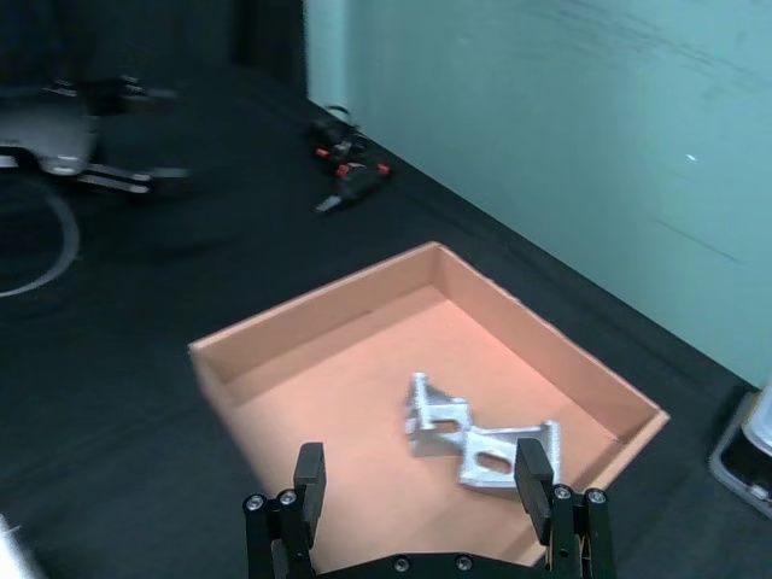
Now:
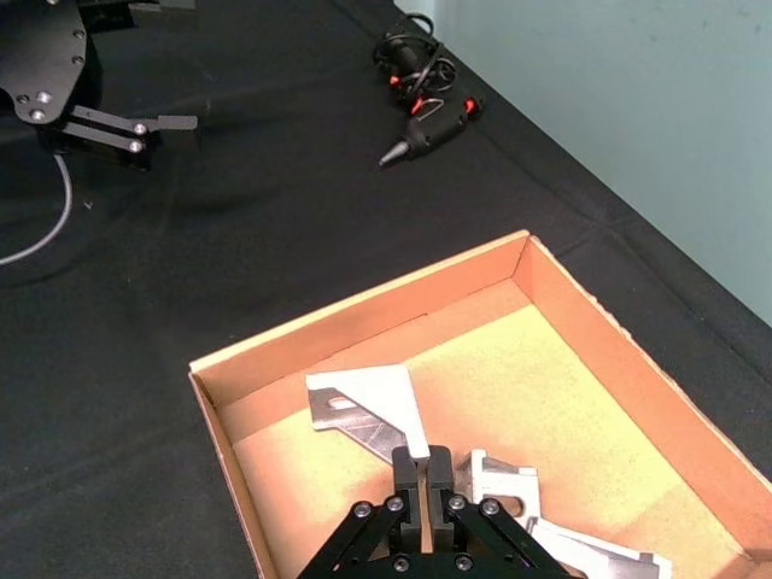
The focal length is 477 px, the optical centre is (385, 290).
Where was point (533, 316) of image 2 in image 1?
[450, 308]
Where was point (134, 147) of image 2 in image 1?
[141, 190]
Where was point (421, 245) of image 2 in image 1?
[358, 267]
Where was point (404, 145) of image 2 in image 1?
[337, 198]
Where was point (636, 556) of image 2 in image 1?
[537, 428]
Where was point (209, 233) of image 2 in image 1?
[185, 270]
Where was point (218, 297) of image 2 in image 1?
[200, 314]
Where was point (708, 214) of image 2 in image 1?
[581, 247]
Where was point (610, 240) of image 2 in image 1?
[500, 253]
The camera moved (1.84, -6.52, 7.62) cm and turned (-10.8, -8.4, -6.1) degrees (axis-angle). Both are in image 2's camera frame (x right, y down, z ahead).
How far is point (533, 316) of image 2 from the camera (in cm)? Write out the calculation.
Same point in image 1: (450, 308)
Lens distortion: small
Without the rotation = (450, 308) rotated by (10.8, 8.4, 6.1) degrees = (527, 228)
Shift in y = 228 - 316 = -88 px
Pixels from centre = 228 - 290 = -62 px
Depth = (focal length * move down - pixels from centre * move ahead) / shift = (477 * (-6.52) - (-62) * 7.62) / (-88) = (-3110.04 - (-472.44)) / (-88) = -2637.6 / (-88) = 30.0 cm
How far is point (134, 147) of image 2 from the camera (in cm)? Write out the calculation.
Same point in image 1: (141, 190)
Lens distortion: small
Without the rotation = (141, 190) rotated by (10.8, 8.4, 6.1) degrees = (228, 78)
Shift in x = 228 - 134 = 94 px
Pixels from centre = 228 - 385 = -157 px
Depth = (focal length * move right - pixels from centre * move ahead) / shift = (477 * 1.84 - (-157) * 7.62) / 94 = (877.68 - (-1196.34)) / 94 = 2074.02 / 94 = 22.1 cm
